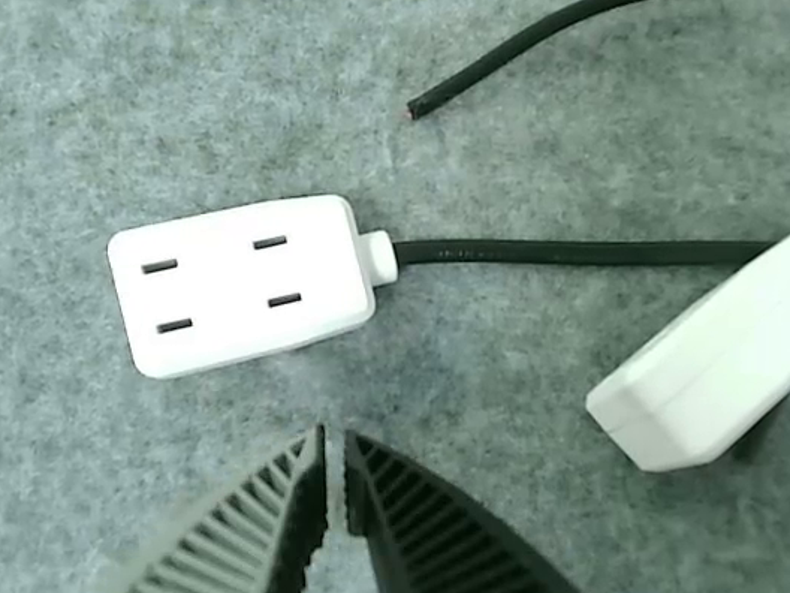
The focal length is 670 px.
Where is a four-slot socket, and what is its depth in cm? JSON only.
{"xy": [243, 285], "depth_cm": 13.5}
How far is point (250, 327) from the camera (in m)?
0.13
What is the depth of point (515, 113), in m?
0.16
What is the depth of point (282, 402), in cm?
15.4
